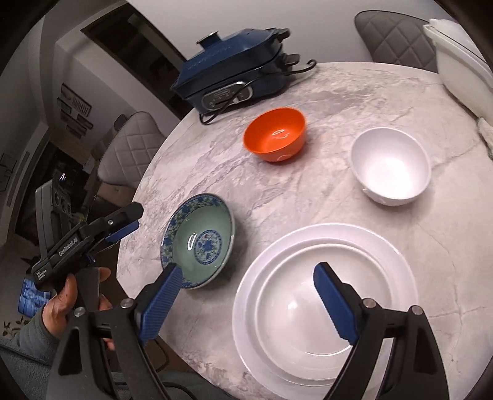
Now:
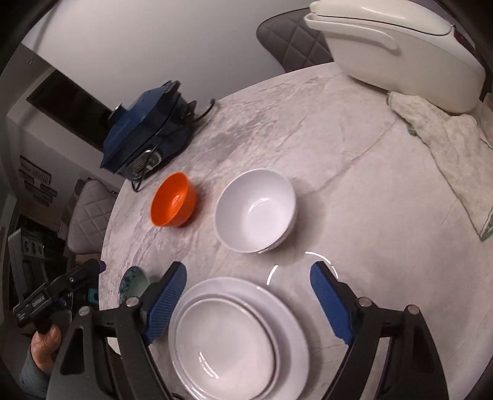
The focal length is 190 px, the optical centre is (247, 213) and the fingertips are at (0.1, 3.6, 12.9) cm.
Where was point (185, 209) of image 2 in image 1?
[296, 144]
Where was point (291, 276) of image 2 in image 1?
[405, 239]
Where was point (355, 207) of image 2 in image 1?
[455, 196]
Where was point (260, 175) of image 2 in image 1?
[395, 135]
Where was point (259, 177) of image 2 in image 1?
[394, 137]
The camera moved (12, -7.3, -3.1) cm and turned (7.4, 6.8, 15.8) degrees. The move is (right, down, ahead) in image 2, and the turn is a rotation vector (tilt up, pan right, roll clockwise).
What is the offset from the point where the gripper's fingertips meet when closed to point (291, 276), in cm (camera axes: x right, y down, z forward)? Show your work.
In image 1: (405, 239)
Lens distortion: too large to triangulate
Depth by eye ~ 21.8 cm
Right of the camera ~ 5.4 cm
Down from the camera ~ 7.6 cm
From the fingertips = (right, down, depth) - fingertips = (5.4, 7.6, 21.8) - (0.1, 3.6, 12.9) = (5.3, 4.0, 8.9) cm
Between the fingers? no
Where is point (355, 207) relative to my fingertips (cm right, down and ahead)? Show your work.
In image 1: (455, 196)
Lens distortion: too large to triangulate
Depth by eye ~ 20.8 cm
Right of the camera ~ 13.4 cm
Down from the camera ~ -0.7 cm
From the fingertips = (right, down, depth) - fingertips = (13.4, -0.7, 20.8) - (0.1, 3.6, 12.9) = (13.3, -4.3, 7.9) cm
Between the fingers? no
